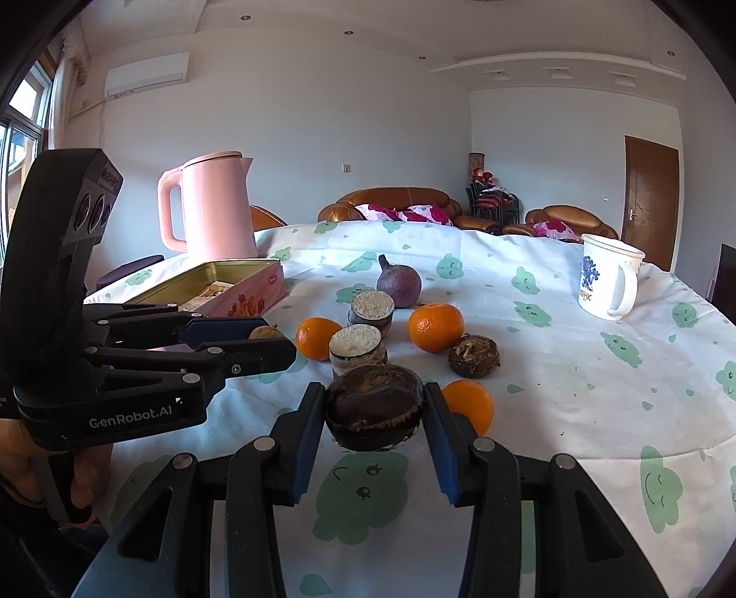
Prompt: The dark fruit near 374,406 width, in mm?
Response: 38 mm

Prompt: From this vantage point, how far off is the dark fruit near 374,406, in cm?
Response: 9.9 cm

